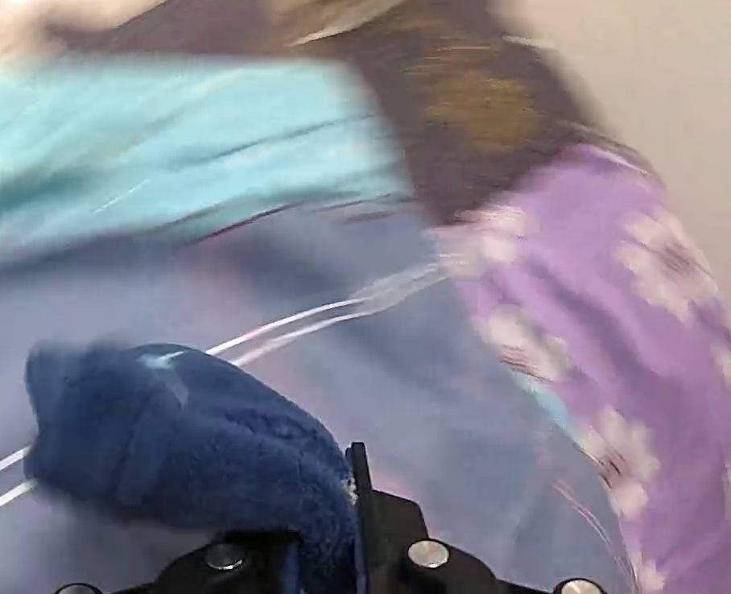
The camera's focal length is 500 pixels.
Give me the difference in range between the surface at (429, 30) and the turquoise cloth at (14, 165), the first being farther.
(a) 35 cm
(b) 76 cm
(b) 76 cm
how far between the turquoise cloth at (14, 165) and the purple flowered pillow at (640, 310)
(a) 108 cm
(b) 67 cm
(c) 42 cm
(a) 108 cm
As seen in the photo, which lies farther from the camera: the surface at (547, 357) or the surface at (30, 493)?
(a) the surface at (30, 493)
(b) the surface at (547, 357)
(b) the surface at (547, 357)
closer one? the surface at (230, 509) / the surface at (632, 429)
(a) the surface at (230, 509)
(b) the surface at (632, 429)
(a) the surface at (230, 509)
